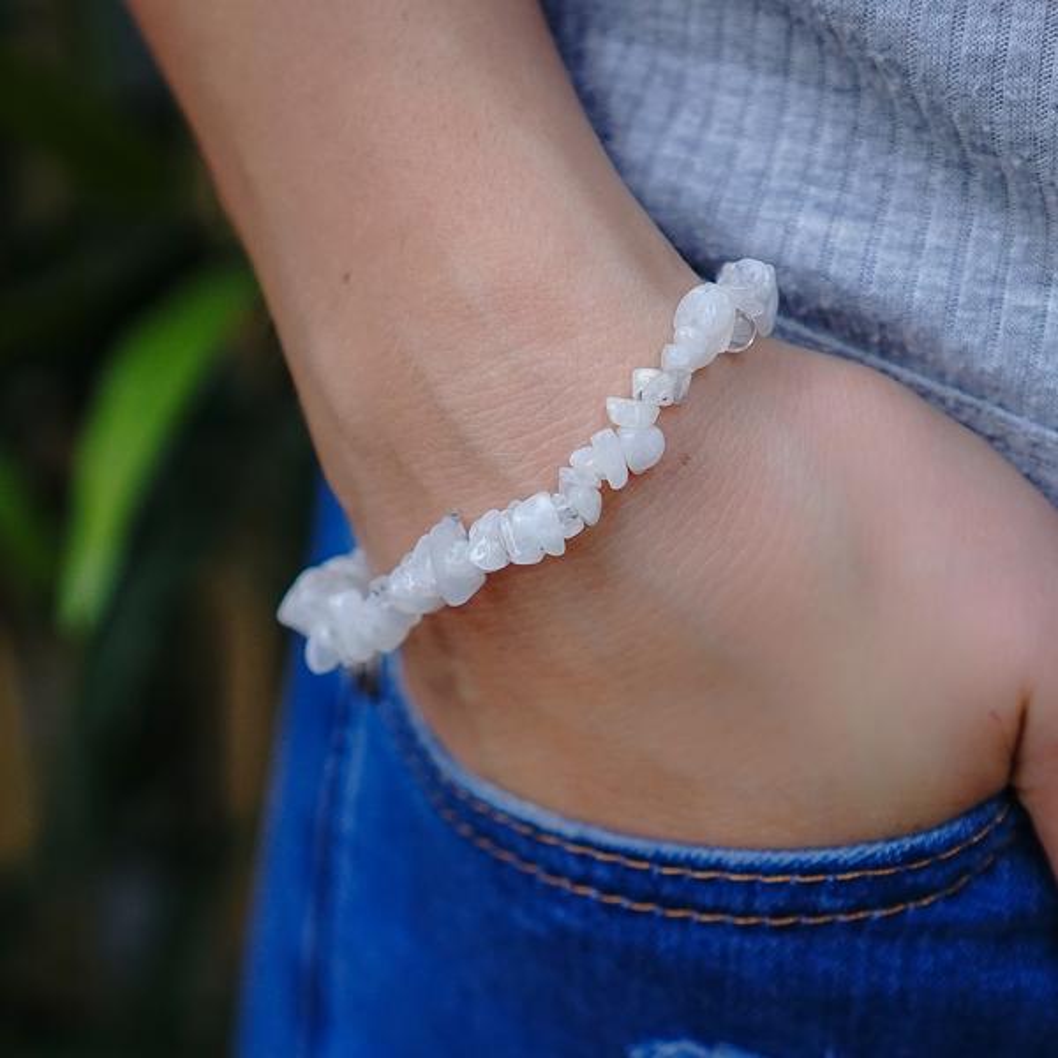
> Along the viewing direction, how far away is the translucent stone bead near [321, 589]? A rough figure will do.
about 12 inches
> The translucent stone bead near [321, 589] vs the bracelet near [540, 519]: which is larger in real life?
the bracelet
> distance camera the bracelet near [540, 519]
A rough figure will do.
about 11 inches
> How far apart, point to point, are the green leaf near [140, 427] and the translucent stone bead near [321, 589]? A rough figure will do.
about 8 inches
